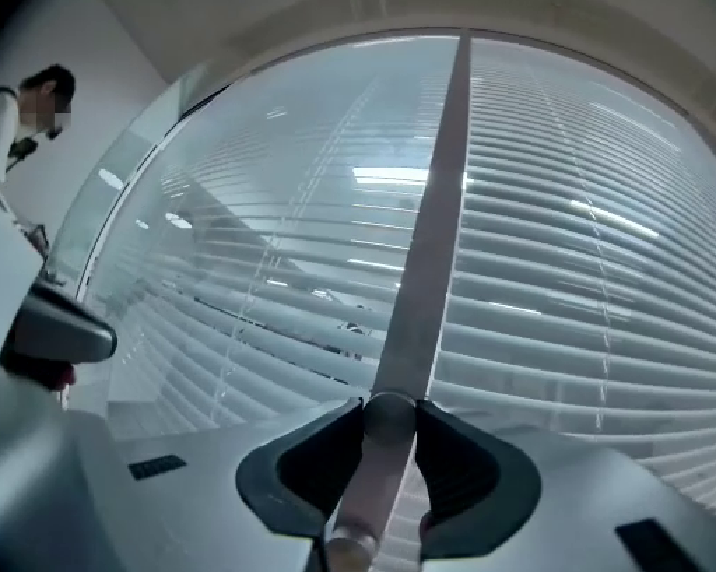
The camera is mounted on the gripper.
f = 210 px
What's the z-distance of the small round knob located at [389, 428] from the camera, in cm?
10 cm
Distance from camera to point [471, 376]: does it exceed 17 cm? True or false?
false
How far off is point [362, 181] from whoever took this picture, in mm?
219 mm
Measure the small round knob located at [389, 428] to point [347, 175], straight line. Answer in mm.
245 mm
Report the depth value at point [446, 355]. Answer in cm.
12 cm
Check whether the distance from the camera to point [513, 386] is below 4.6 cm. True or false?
false
